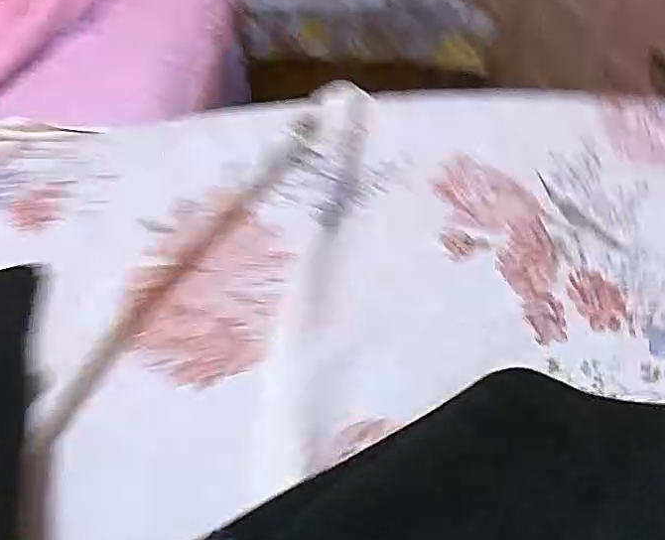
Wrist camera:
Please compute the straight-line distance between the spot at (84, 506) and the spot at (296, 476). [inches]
Around 3.3 in, point to point.
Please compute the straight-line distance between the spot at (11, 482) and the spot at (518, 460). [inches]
Around 7.2 in, point to point.
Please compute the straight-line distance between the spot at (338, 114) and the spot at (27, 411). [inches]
Around 9.6 in, point to point.
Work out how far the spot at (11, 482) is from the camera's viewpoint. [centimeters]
Maybe 19.6 cm.
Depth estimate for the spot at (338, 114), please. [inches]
About 14.6 in from the camera.
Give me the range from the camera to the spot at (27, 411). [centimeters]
That's 22.5 cm.
